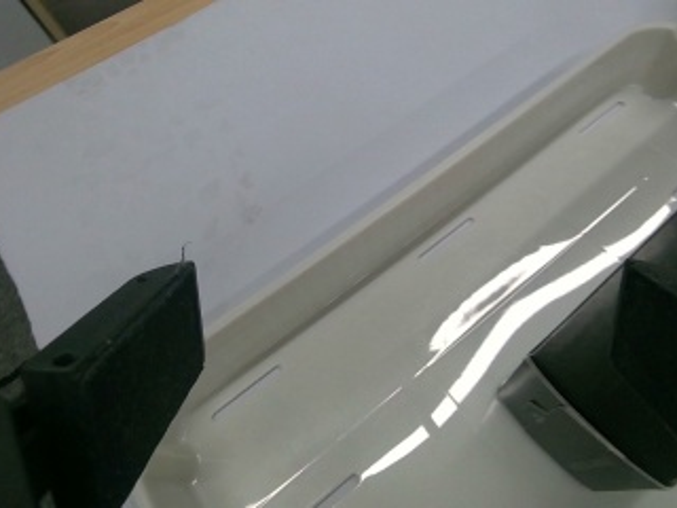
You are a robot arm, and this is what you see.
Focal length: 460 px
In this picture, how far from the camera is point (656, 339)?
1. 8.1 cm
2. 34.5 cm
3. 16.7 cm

1.

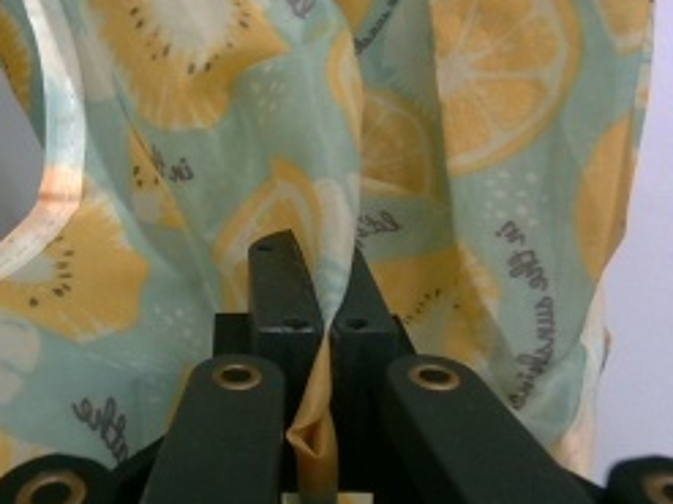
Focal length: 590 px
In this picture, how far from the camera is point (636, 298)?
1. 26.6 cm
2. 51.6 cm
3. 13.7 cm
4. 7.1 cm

1.

